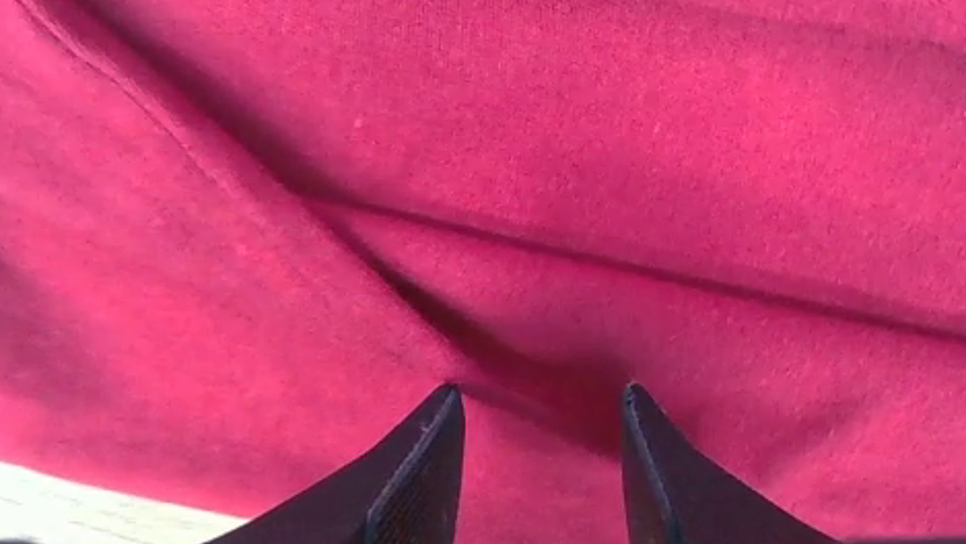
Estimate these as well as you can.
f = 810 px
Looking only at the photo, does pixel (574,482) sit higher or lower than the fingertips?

lower

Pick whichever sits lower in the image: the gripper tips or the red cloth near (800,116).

the gripper tips

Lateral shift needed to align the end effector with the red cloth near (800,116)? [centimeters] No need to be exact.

right: 4 cm

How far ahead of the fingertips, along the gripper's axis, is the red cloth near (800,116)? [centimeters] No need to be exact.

around 3 cm

